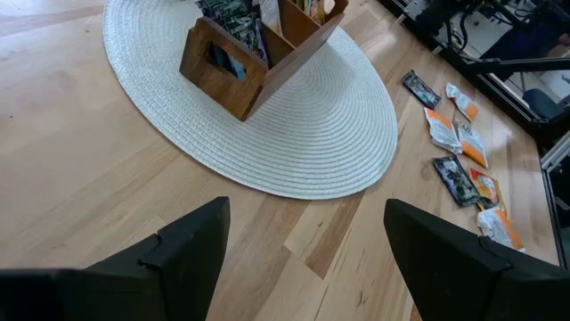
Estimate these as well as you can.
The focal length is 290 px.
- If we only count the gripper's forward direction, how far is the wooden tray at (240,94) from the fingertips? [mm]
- 174 millimeters ahead.
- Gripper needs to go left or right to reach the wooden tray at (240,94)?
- Easy: left.
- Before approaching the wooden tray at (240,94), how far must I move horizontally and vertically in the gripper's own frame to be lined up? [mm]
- Go 53 millimeters to the left and 24 millimeters up.
